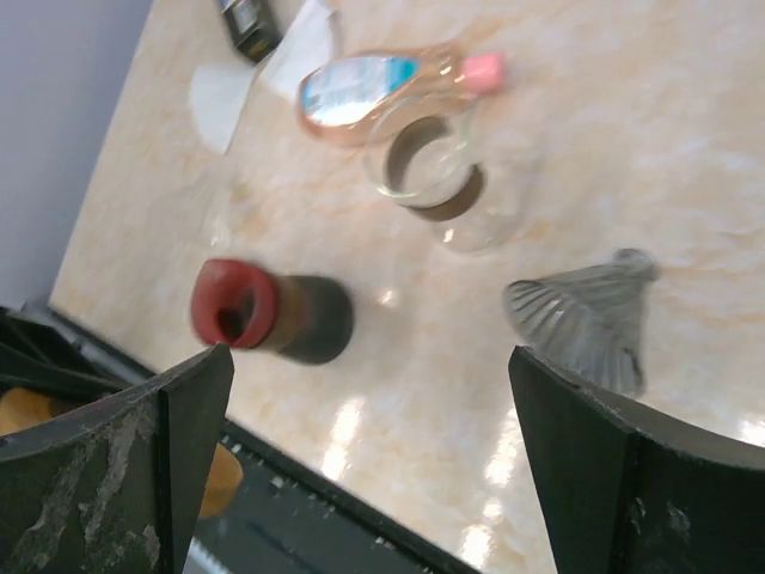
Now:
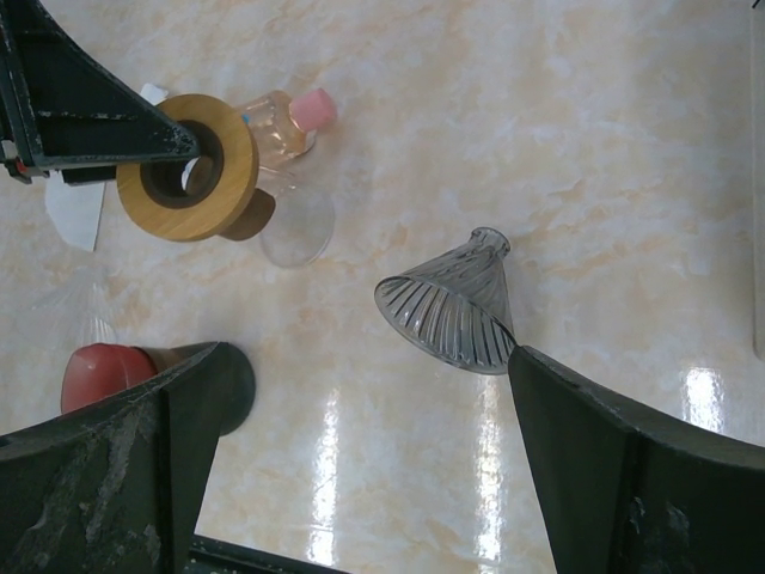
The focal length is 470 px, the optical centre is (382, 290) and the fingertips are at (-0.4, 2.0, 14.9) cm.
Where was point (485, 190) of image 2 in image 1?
[647, 208]
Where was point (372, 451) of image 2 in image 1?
[452, 425]
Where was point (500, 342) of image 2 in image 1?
[617, 365]
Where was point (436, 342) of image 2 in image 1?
[550, 345]
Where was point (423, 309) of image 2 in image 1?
[545, 312]
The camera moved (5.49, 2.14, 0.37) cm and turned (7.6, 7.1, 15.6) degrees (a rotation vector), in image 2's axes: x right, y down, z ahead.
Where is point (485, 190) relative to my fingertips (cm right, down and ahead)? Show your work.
Same point in image 1: (647, 208)
Lens distortion: small
Without the rotation = (647, 208) rotated by (-7.6, -7.1, -15.6) degrees = (550, 218)
Shift in x = 550 - 485 = 65 px
Pixels from centre = 550 - 382 = 168 px
Depth = (focal length * move right - pixels from centre * move ahead) / shift = (470 * 5.49 - 168 * 0.37) / 65 = (2580.3 - 62.16) / 65 = 2518.14 / 65 = 38.7 cm
Right of the camera = (x - centre x) * depth / focal length = (485 - 382) * 38.7 / 470 = 8.5 cm
Down from the camera = (y - centre y) * depth / focal length = (190 - 290) * 38.7 / 470 = -8.2 cm
Offset = (right, down, depth) - fingertips = (8.5, -8.2, 38.7) - (-0.4, 2.0, 14.9) = (8.9, -10.2, 23.8) cm
Is that point where the fingertips would close? no
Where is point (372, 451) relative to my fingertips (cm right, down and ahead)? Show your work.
Same point in image 1: (452, 425)
Lens distortion: small
Without the rotation = (452, 425) rotated by (-7.6, -7.1, -15.6) degrees = (439, 475)
Shift in x = 439 - 372 = 67 px
Pixels from centre = 439 - 382 = 57 px
Depth = (focal length * move right - pixels from centre * move ahead) / shift = (470 * 5.49 - 57 * 0.37) / 67 = (2580.3 - 21.09) / 67 = 2559.21 / 67 = 38.2 cm
Right of the camera = (x - centre x) * depth / focal length = (372 - 382) * 38.2 / 470 = -0.8 cm
Down from the camera = (y - centre y) * depth / focal length = (451 - 290) * 38.2 / 470 = 13.1 cm
Offset = (right, down, depth) - fingertips = (-0.8, 13.1, 38.2) - (-0.4, 2.0, 14.9) = (-0.4, 11.1, 23.3) cm
Is that point where the fingertips would close? no
